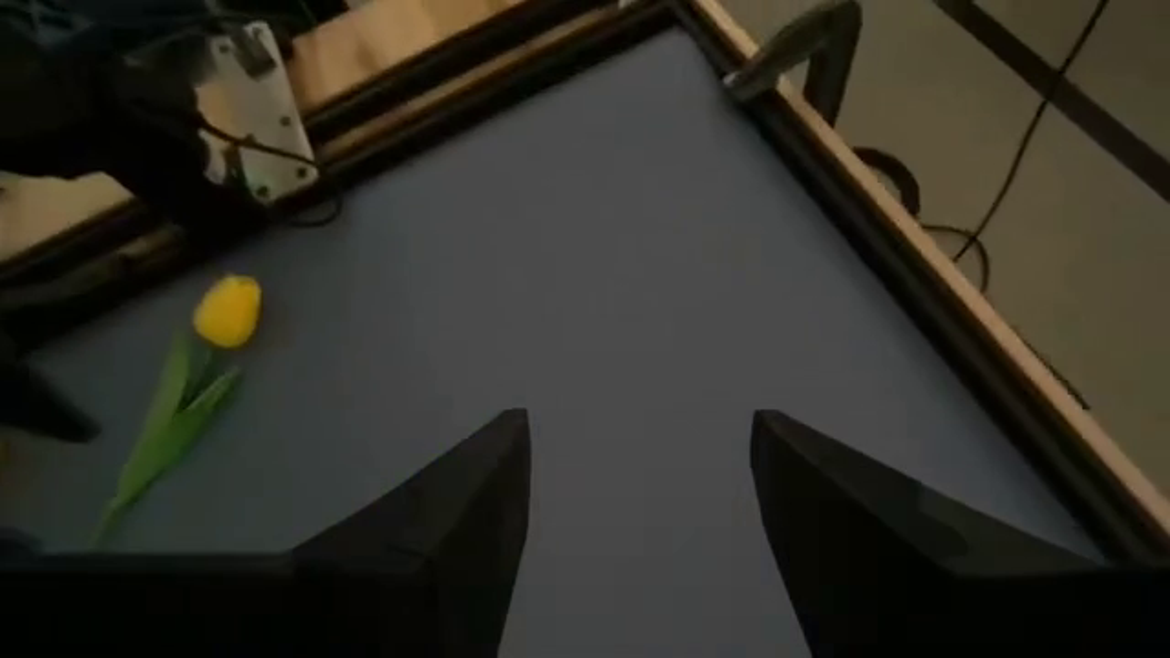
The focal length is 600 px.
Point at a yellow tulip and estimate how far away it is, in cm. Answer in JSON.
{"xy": [227, 313], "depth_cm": 37.1}
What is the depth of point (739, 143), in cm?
38.8
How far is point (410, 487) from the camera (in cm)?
7.4
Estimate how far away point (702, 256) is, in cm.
36.4
